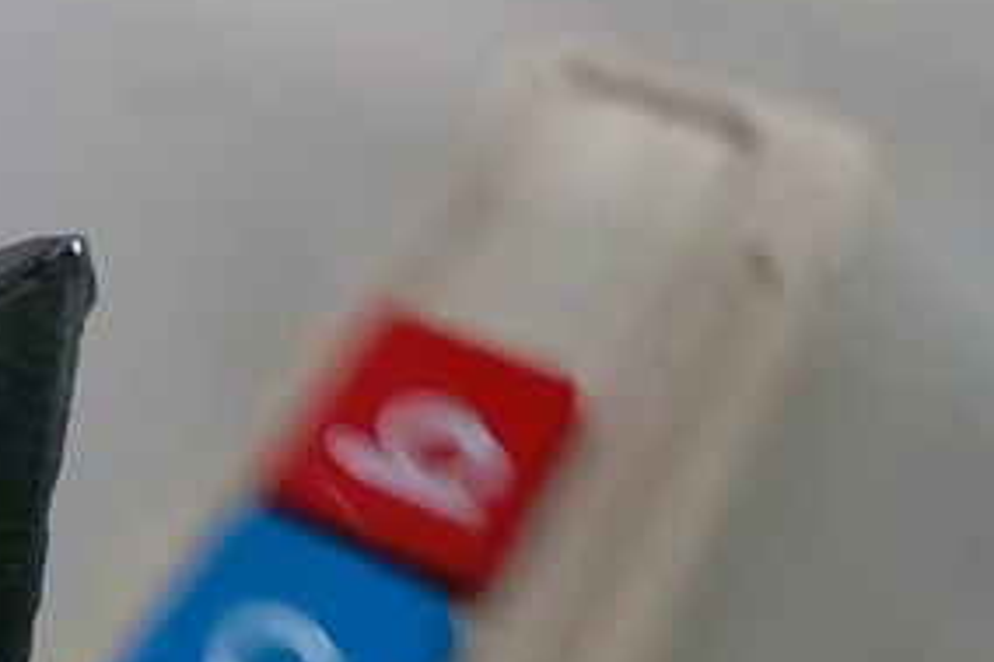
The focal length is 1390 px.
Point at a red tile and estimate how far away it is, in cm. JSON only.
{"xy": [428, 453], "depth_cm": 16.7}
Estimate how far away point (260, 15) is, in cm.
24.6
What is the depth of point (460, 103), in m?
0.227
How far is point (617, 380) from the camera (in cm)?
18.1
